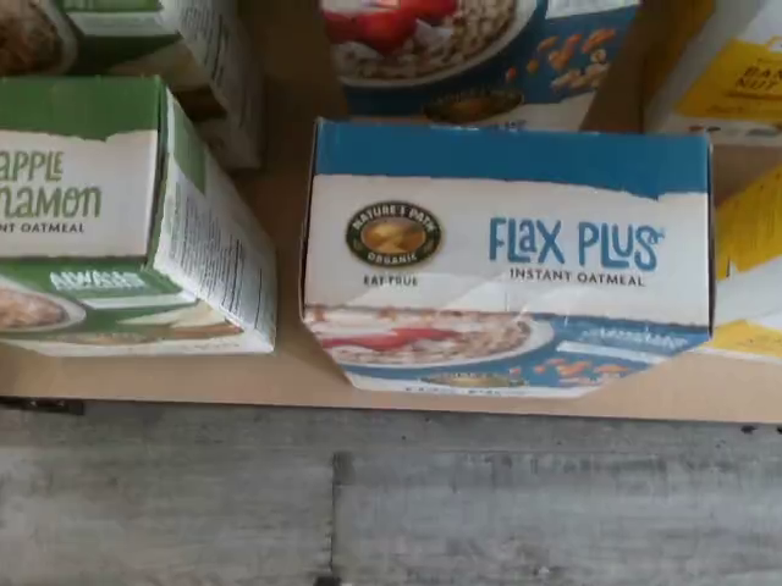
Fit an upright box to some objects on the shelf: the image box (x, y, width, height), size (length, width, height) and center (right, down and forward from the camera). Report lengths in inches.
blue white oatmeal box: [303, 121, 409, 276]; [4.8, 3.2, 8.2]; [1.5, 0.1, 12.7] in

